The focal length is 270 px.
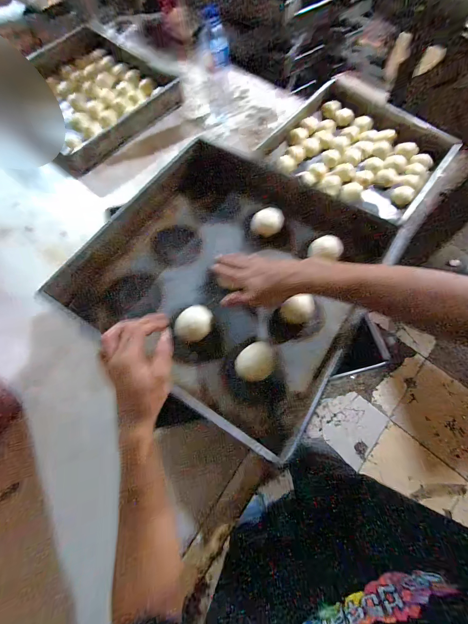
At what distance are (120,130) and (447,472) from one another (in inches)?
71.72

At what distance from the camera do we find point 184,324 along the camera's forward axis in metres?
0.404

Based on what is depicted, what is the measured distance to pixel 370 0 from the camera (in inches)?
50.33

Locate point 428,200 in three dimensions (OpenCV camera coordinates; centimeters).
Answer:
(51.4, -29.5, 69.5)

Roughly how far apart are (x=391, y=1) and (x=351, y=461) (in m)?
2.195

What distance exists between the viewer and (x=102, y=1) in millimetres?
1359

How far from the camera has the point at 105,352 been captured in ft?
1.126

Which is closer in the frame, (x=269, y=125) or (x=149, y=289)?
(x=149, y=289)

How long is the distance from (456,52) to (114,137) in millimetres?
1554

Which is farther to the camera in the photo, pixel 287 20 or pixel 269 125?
pixel 287 20

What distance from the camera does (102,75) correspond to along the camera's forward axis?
904mm

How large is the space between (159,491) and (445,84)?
195.5 cm

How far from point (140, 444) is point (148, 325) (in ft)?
0.450

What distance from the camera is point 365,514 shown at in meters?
0.357

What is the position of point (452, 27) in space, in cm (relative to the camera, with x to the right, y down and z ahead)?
(101.1, -131.5, 120.6)

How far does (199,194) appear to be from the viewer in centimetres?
49.4

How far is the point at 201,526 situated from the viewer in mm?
442

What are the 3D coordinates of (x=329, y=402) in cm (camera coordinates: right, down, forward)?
(48.3, 46.0, 134.9)

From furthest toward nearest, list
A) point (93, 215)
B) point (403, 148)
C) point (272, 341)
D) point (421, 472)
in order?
point (421, 472) > point (403, 148) > point (93, 215) > point (272, 341)

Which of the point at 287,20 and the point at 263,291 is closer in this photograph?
the point at 263,291

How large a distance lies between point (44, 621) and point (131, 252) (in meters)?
0.578

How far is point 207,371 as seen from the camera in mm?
399

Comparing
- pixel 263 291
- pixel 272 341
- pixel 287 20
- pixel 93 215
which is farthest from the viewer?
pixel 287 20
